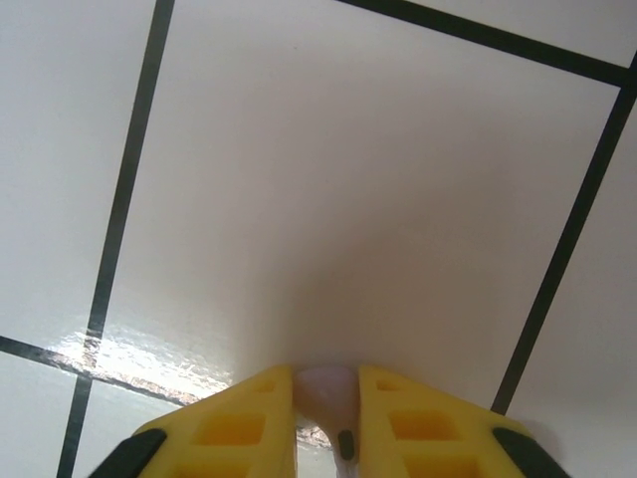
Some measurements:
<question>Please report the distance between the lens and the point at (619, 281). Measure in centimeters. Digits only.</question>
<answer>9</answer>
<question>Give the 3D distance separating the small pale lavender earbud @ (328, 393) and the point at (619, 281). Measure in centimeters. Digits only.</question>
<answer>7</answer>
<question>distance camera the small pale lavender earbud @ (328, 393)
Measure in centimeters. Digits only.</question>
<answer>9</answer>
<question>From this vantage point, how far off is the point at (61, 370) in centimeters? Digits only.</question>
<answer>10</answer>
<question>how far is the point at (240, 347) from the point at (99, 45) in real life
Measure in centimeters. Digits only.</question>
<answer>7</answer>
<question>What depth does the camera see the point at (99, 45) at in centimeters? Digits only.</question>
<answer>8</answer>
